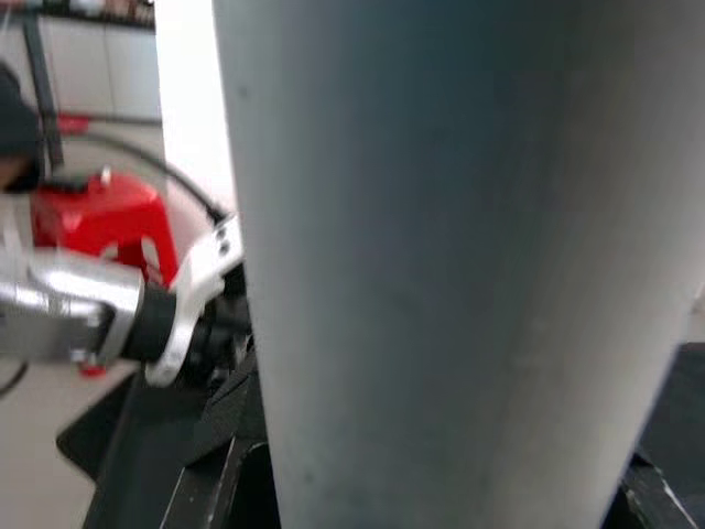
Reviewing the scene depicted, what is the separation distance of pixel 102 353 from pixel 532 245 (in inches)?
10.01

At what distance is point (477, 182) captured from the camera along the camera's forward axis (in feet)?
0.132

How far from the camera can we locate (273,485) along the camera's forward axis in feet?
0.211

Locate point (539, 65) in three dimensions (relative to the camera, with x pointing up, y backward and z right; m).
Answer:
(0.016, -0.036, 0.015)

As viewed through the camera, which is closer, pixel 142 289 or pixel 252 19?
pixel 252 19

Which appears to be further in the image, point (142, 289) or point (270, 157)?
point (142, 289)

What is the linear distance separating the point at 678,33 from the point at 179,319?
0.250 metres

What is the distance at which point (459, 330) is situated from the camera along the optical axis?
45 millimetres

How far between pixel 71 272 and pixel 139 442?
0.349 feet

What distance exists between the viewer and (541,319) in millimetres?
44

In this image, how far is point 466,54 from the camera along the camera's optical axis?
3.6 centimetres

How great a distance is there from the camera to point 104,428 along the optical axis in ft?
0.886

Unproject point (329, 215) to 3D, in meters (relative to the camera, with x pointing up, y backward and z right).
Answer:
(0.005, -0.046, -0.002)

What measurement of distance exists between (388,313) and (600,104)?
2.7 cm

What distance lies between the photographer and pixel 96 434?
0.266 m

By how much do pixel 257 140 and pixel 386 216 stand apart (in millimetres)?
17

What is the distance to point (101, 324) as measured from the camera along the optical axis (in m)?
0.236

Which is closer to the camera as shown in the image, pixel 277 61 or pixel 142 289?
pixel 277 61

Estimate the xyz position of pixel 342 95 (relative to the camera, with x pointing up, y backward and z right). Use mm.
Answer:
(15, -41, -1)

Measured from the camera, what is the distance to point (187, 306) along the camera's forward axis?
0.802 ft
